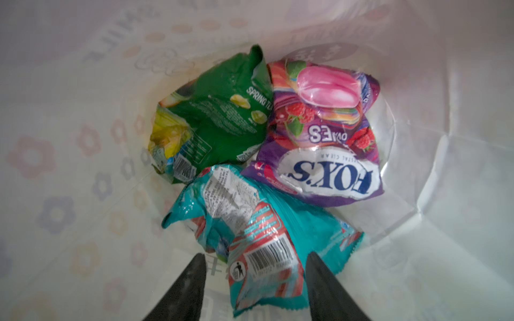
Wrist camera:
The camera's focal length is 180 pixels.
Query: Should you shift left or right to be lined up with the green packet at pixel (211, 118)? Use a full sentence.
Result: For alignment with the green packet at pixel (211, 118), the direction of travel is left.
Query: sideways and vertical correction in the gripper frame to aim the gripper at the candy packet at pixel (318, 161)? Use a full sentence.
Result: The sideways and vertical offset from the gripper's axis to the candy packet at pixel (318, 161) is 1.8 in to the right and 1.0 in up.
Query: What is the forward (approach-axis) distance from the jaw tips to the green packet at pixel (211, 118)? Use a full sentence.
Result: Depth-wise, along the approach, the green packet at pixel (211, 118) lies in front of the fingers by 3.3 in.
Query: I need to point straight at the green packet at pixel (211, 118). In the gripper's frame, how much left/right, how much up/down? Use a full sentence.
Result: To line the gripper up with the green packet at pixel (211, 118) in its own frame, it should move 1.5 in to the left and 1.9 in up.
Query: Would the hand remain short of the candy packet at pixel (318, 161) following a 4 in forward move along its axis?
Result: No
